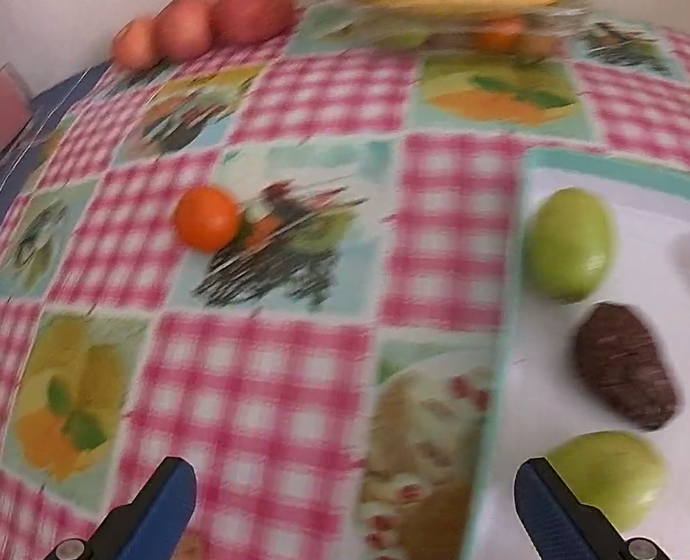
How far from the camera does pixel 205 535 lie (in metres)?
0.156

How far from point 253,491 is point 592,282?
168 mm

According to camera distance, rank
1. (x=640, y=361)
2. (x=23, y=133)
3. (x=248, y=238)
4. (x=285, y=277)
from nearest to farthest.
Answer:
(x=640, y=361), (x=285, y=277), (x=248, y=238), (x=23, y=133)

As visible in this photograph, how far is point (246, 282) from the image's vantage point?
21.9 cm

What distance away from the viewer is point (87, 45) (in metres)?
0.466

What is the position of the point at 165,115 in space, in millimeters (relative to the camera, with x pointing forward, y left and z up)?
(327, 155, 149)

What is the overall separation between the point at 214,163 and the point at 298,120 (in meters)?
0.064

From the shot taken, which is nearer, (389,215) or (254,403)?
(254,403)

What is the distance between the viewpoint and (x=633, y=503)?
98mm

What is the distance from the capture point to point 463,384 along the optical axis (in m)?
0.168

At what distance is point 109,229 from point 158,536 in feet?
0.838

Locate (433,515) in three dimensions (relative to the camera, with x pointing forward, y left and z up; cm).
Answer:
(14.4, -3.5, -9.1)

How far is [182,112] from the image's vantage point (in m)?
0.321

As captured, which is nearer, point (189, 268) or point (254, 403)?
point (254, 403)

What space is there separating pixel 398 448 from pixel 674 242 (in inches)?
6.97

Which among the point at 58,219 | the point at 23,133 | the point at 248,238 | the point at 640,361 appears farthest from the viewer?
the point at 23,133

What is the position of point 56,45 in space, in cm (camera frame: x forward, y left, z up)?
(46.4, 43.5, 38.3)

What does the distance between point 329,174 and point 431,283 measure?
0.094m

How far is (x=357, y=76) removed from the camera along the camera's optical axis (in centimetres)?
28.9

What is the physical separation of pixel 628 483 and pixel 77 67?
0.760 metres

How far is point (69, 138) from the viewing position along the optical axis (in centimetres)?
37.3

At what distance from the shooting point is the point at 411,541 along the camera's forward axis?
0.459 ft

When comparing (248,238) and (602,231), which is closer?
(602,231)
